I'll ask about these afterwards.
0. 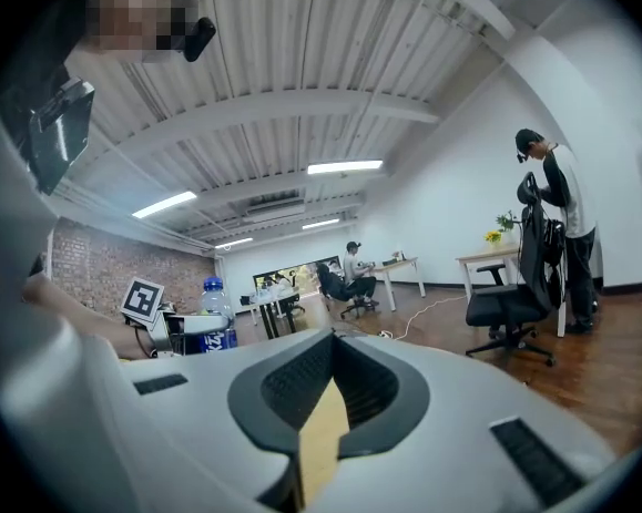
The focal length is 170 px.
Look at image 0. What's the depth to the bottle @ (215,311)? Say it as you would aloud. one foot
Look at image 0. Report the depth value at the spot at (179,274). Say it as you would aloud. twelve feet
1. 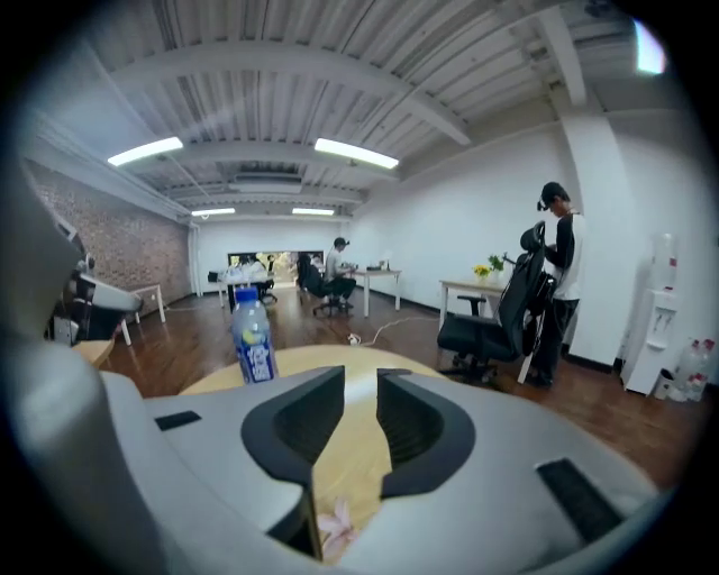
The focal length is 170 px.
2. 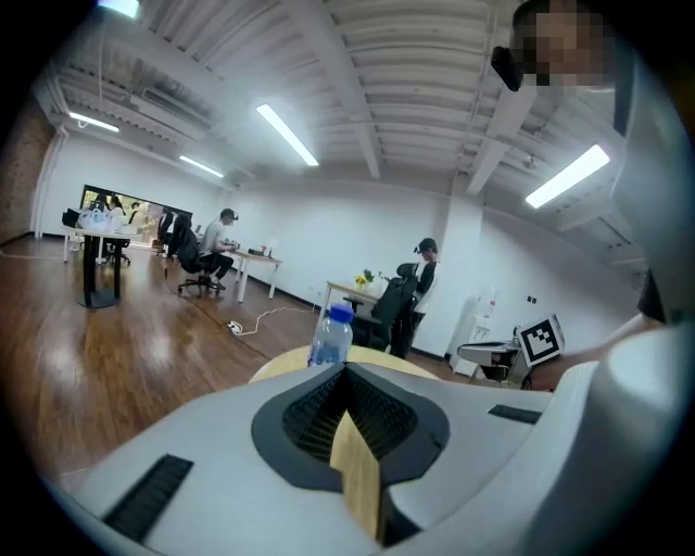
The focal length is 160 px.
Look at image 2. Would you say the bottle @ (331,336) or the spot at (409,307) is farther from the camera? the spot at (409,307)
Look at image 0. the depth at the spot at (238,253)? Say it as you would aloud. seventeen feet
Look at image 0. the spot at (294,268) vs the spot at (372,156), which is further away the spot at (294,268)
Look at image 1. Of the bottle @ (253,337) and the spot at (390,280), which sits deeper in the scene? the spot at (390,280)
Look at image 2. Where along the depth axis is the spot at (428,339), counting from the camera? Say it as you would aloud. eight feet
